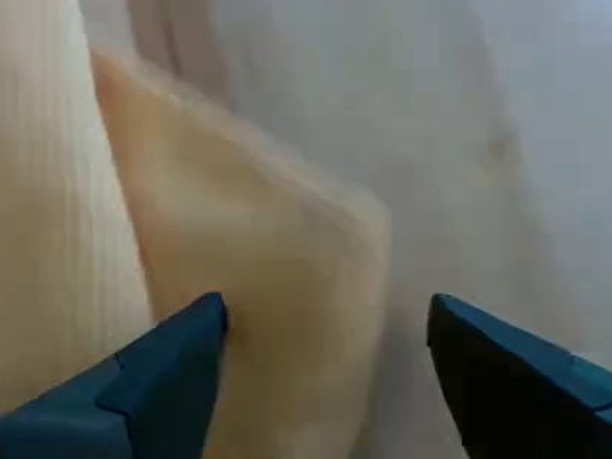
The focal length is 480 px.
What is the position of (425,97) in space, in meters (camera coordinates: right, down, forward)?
(0.032, -0.035, 0.127)

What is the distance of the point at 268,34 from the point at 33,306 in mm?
94

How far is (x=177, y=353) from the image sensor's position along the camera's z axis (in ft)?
0.24

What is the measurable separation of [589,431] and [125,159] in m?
0.12

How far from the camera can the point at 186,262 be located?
122 millimetres

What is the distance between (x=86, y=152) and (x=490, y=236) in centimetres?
10.6

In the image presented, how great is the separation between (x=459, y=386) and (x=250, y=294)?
0.174ft

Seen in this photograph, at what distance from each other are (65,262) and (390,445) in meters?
0.09

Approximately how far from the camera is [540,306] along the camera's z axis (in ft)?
0.38

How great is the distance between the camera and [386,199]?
0.12m

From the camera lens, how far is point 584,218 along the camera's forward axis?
121 millimetres

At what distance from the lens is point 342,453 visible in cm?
11.3

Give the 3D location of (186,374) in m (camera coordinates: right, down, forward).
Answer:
(-0.019, 0.023, 0.076)

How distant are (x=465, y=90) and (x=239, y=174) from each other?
64 mm

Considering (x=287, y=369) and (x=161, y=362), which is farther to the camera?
(x=287, y=369)

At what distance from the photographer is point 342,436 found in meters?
0.11

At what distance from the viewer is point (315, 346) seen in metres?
0.12

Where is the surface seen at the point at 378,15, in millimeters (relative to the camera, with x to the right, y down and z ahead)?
(20, -58, 132)

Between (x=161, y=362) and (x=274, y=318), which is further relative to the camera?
(x=274, y=318)

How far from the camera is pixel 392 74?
0.13 meters
